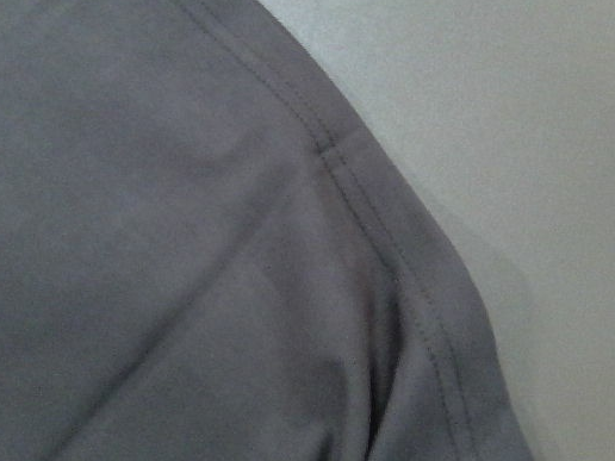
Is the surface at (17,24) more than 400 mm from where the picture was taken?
No.
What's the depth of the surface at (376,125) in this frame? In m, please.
Approximately 0.194 m.
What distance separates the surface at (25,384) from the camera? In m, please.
About 0.174 m.
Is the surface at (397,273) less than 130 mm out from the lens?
No.
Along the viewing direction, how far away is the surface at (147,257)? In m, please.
I'd say 0.182 m.
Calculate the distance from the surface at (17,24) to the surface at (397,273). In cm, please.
Straight line: 16.9 cm.
